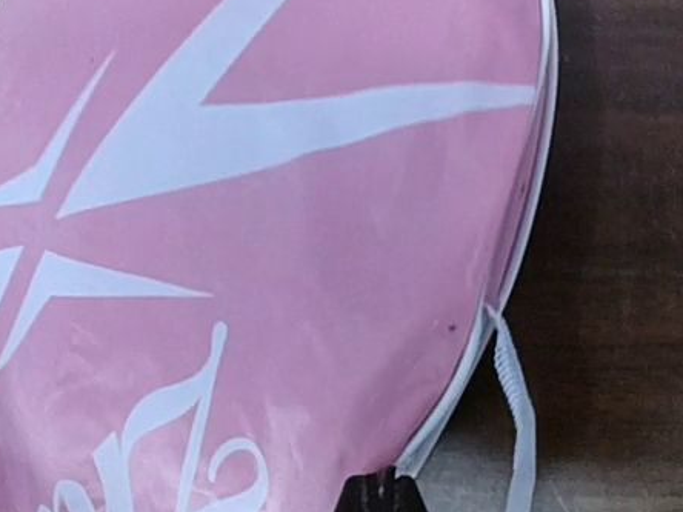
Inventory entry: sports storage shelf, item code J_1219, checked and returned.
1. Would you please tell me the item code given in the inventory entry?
The item code in the inventory entry is J_1219.
2. Please report the distance between the lens and the surface at (383,377). Report lengths in m.
0.112
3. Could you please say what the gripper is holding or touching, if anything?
The gripper's tip is at the edge of the pink item, but it isn't clear whether it is touching or holding it.
4. Give the depth of the loose white strap at (523,437) relative to the camera. Report lengths in m.
0.115
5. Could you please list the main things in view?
Patterned bag or cover, strap, wooden surface, gripper tip
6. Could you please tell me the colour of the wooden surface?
Dark brown
